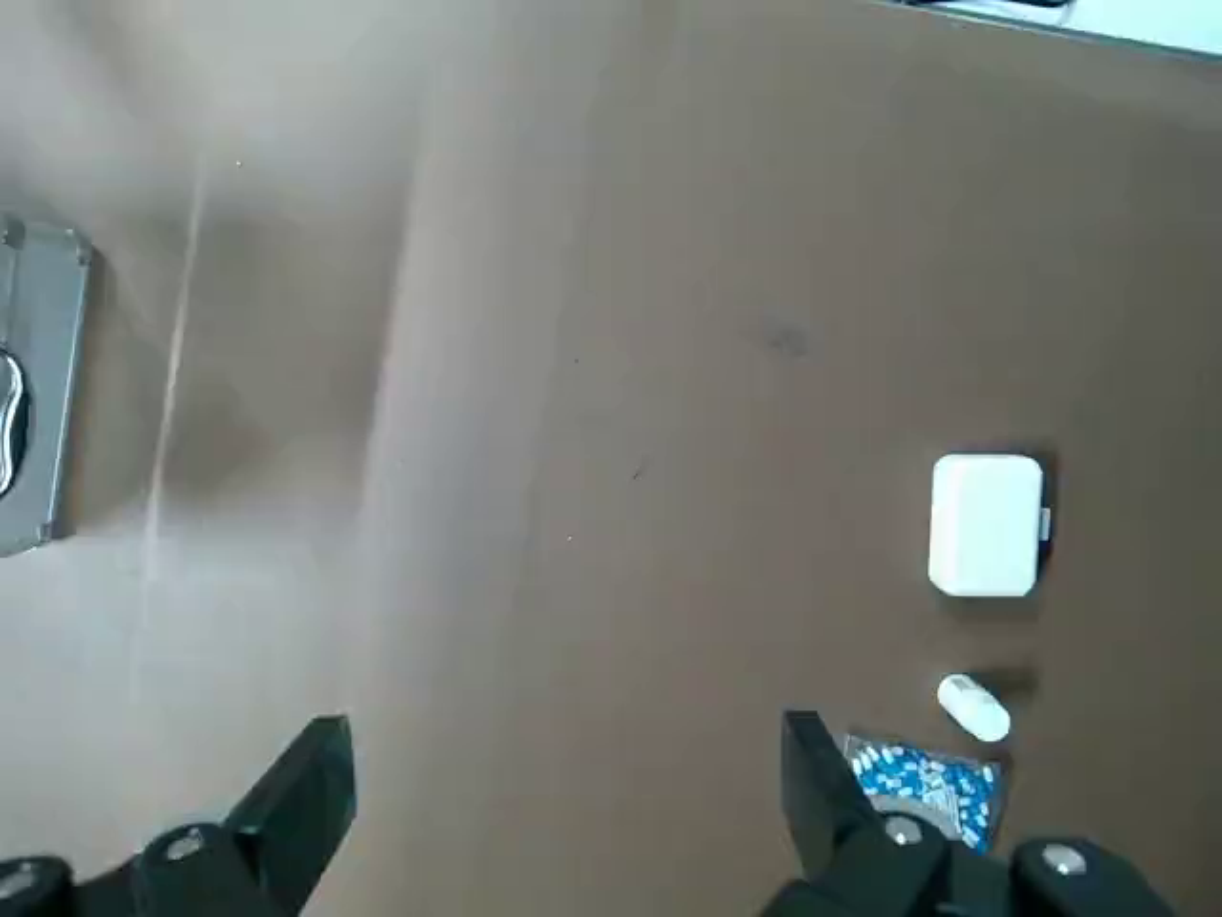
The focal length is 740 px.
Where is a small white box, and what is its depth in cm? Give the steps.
Pixel: (990, 524)
Edge pixels: (991, 451), (991, 598)
Size in the image = 598 - 451 = 147 px
Physical size ~ 11.2 cm
Distance from the camera = focal length * physical size / size in the image = 740 * 11.2 / 147 = 56.4 cm
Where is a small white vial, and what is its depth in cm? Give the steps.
Pixel: (972, 707)
Edge pixels: (943, 678), (1003, 738)
Size in the image = sqrt((1003 - 943)**2 + (738 - 678)**2) = 85 px
Physical size ~ 6.2 cm
Distance from the camera = focal length * physical size / size in the image = 740 * 6.2 / 85 = 54.0 cm
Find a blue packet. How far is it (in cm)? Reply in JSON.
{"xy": [925, 788], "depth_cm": 60.1}
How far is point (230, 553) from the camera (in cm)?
59.2
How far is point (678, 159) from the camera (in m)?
0.56
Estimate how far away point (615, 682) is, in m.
0.60
